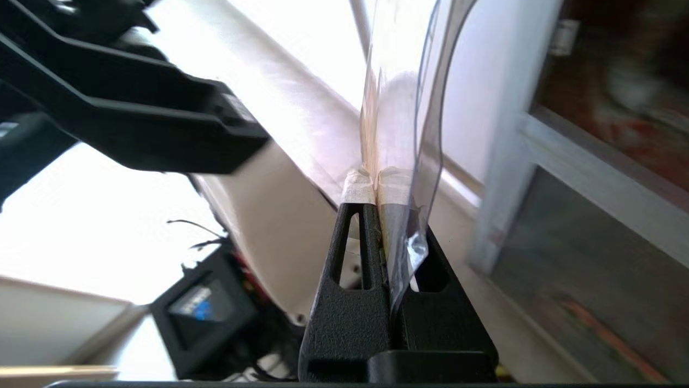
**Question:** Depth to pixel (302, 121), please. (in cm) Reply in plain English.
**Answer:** It's roughly 190 cm from the lens.

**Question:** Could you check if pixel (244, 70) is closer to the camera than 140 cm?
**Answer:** No

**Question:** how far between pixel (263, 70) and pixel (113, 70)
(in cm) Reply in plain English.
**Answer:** My estimate is 208 cm.

